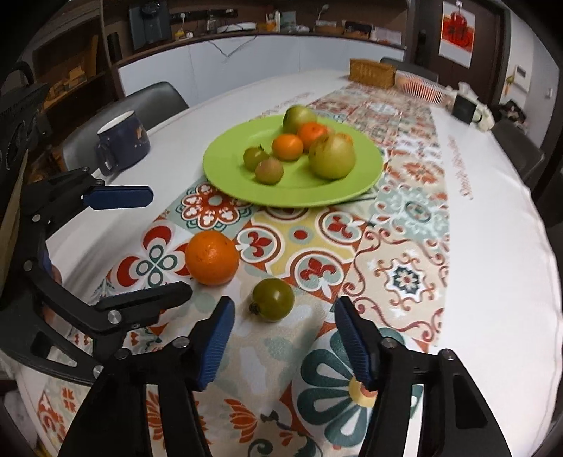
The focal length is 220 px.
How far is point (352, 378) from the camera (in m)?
0.12
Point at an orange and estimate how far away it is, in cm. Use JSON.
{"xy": [212, 256], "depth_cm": 13.7}
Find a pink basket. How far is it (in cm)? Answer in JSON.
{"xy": [421, 88], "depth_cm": 51.7}
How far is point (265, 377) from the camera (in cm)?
11.9
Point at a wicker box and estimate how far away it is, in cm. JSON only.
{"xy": [366, 72], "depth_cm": 56.3}
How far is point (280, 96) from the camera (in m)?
0.45
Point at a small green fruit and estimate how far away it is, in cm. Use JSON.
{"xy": [272, 295], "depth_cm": 12.9}
